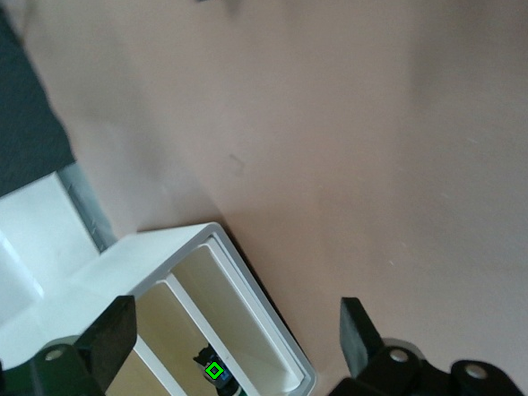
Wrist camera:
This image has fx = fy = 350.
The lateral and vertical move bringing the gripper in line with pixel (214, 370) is 4 cm left and 18 cm down.
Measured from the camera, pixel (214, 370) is 42 cm away.
